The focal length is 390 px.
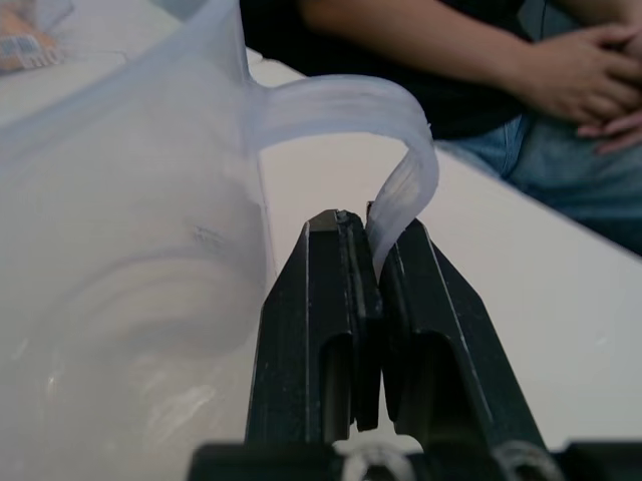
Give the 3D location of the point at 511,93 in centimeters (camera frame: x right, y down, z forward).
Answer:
(23.7, -17.8, 48.4)

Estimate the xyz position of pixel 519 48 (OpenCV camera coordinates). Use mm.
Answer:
(229, -218, 448)

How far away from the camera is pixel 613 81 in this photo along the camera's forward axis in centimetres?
42.0

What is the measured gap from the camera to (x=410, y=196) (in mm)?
67

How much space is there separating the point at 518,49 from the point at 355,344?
507mm

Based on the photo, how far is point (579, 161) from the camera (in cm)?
47.3

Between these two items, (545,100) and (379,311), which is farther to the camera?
(545,100)

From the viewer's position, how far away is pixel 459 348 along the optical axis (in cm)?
5.4

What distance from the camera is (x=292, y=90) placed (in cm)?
6.9

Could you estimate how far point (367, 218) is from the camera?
0.072 m

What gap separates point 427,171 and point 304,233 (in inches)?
0.93

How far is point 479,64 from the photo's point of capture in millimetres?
465

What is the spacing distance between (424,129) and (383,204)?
0.015m

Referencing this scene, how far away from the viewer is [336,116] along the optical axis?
0.067 metres

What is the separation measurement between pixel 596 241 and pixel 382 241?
0.701 feet

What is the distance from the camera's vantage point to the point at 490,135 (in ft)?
1.746

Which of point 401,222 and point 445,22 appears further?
point 445,22

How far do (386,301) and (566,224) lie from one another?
219 millimetres

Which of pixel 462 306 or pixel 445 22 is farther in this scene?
pixel 445 22

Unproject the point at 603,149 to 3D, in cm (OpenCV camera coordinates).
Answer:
(32.6, -10.1, 44.7)
